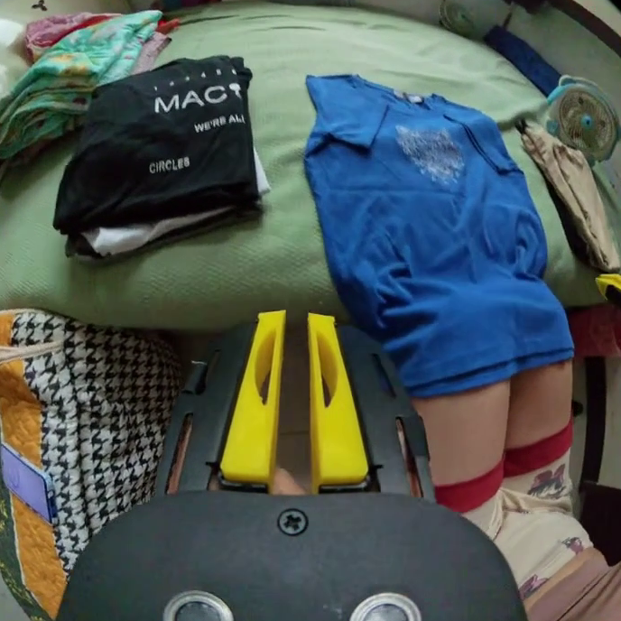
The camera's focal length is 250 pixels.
Quick one: depth of pixel (224, 168)?
Options: 313 mm | 530 mm
313 mm
In the actual world, pixel (417, 512) is how far from pixel (179, 217)?
Options: 394 mm | 280 mm
394 mm
Could you estimate how far pixel (179, 217) is from the camera?
Options: 158 mm | 322 mm
322 mm
